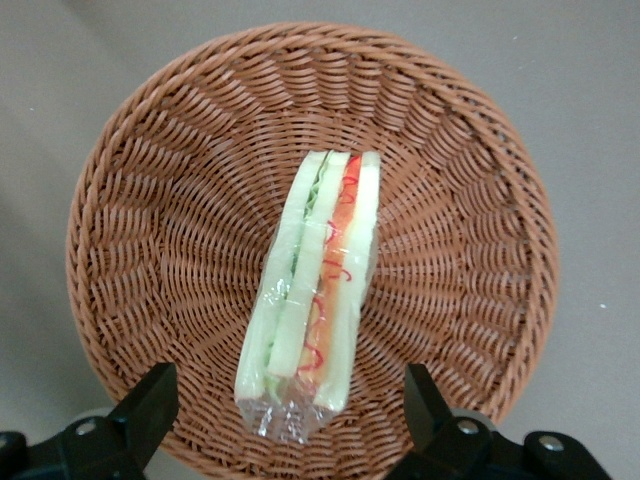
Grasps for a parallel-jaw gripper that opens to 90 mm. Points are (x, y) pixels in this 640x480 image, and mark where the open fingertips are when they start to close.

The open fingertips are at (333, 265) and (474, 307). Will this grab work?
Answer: No

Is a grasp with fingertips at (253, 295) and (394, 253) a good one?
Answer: No

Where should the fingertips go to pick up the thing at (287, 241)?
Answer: [[235, 297], [379, 331]]

